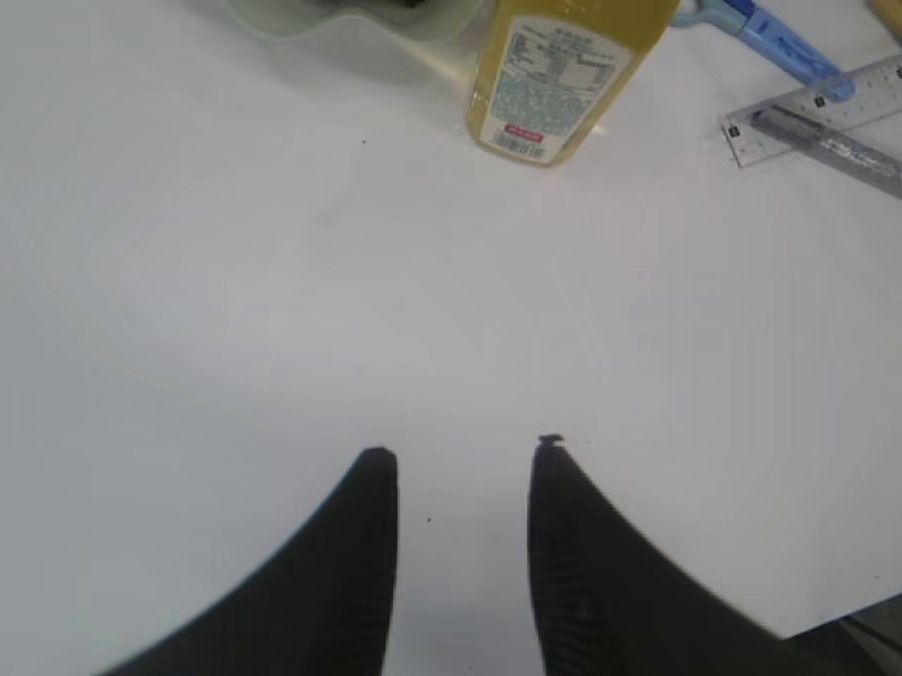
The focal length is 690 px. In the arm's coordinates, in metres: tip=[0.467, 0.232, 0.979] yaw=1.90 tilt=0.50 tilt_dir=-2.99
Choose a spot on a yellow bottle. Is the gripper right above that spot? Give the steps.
Yellow bottle: pixel (558, 59)
Where the gripper would land: (415, 435)
Gap right in the picture ≈ 0.046 m
Gap up in the picture ≈ 0.137 m
Picture right, in the arm's axes = (cos(yaw), sin(yaw)) = (cos(1.90), sin(1.90)) = (-0.323, 0.946)
Picture up, in the arm's axes = (-sin(yaw), cos(yaw)) = (-0.946, -0.323)
Move = gap right × picture right + gap up × picture up = 0.046 × (-0.323, 0.946) + 0.137 × (-0.946, -0.323) = (-0.144, -0.001) m
New position = tip + move = (0.467, 0.232) + (-0.144, -0.001) = (0.323, 0.231) m
Length of the move = √((-0.144)² + (-0.001)²) = 0.144 m
Lined up (within 0.02 m)? 0.144 ≥ 0.02, so no
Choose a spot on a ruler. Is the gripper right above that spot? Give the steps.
Ruler: pixel (875, 102)
Where the gripper would land: (415, 435)
Gap right in the picture ≈ 0.244 m
Gap up in the picture ≈ 0.177 m
Picture right, in the arm's axes = (cos(yaw), sin(yaw)) = (cos(1.90), sin(1.90)) = (-0.323, 0.946)
Picture up, in the arm's axes = (-sin(yaw), cos(yaw)) = (-0.946, -0.323)
Move = gap right × picture right + gap up × picture up = 0.244 × (-0.323, 0.946) + 0.177 × (-0.946, -0.323) = (-0.246, 0.174) m
New position = tip + move = (0.467, 0.232) + (-0.246, 0.174) = (0.221, 0.406) m
Length of the move = √((-0.246)² + 0.174²) = 0.301 m
Lined up (within 0.02 m)? 0.301 ≥ 0.02, so no
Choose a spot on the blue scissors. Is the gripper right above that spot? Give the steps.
Blue scissors: pixel (797, 57)
Where the gripper would land: (415, 435)
Gap right in the picture ≈ 0.197 m
Gap up in the picture ≈ 0.196 m
Picture right, in the arm's axes = (cos(yaw), sin(yaw)) = (cos(1.90), sin(1.90)) = (-0.323, 0.946)
Picture up, in the arm's axes = (-sin(yaw), cos(yaw)) = (-0.946, -0.323)
Move = gap right × picture right + gap up × picture up = 0.197 × (-0.323, 0.946) + 0.196 × (-0.946, -0.323) = (-0.249, 0.123) m
New position = tip + move = (0.467, 0.232) + (-0.249, 0.123) = (0.218, 0.355) m
Length of the move = √((-0.249)² + 0.123²) = 0.278 m
Lined up (within 0.02 m)? 0.278 ≥ 0.02, so no
